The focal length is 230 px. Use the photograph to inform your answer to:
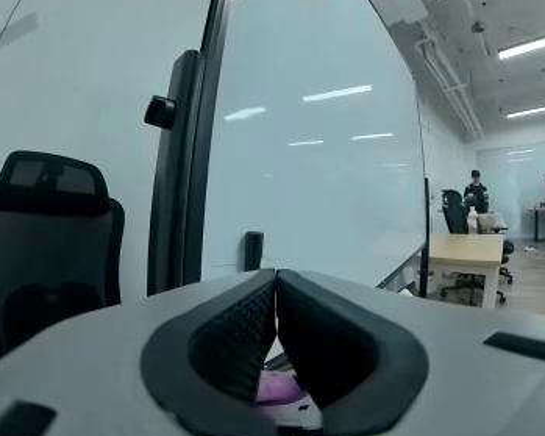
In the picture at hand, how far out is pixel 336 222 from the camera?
37.1 centimetres

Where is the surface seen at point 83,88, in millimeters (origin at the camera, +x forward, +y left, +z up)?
(652, 726, 442)

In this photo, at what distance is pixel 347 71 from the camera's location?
389mm

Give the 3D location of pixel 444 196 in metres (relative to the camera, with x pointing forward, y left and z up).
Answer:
(2.159, -1.772, 0.136)

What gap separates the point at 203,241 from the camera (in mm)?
199

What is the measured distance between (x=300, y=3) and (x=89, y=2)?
1016mm

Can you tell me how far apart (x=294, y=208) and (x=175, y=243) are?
6.08 inches

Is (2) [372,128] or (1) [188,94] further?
(2) [372,128]

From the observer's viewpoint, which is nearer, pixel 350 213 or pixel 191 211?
pixel 191 211

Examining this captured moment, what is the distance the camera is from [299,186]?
292mm

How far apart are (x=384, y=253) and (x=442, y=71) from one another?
11.031ft

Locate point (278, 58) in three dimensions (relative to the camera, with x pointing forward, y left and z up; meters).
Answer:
(0.244, -0.008, 0.193)

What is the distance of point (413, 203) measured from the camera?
82.9 centimetres

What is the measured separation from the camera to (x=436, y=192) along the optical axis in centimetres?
317.8

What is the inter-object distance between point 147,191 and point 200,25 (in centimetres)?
87.8

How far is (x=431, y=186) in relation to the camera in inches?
120.58

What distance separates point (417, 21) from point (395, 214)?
255.2 centimetres

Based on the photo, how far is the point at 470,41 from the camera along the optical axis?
2.535 metres

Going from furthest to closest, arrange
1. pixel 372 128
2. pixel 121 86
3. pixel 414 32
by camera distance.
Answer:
pixel 414 32, pixel 121 86, pixel 372 128

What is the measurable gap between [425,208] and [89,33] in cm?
168.9

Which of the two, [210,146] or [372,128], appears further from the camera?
[372,128]

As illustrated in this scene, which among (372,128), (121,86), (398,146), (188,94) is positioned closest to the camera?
(188,94)

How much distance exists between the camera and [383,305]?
0.076m
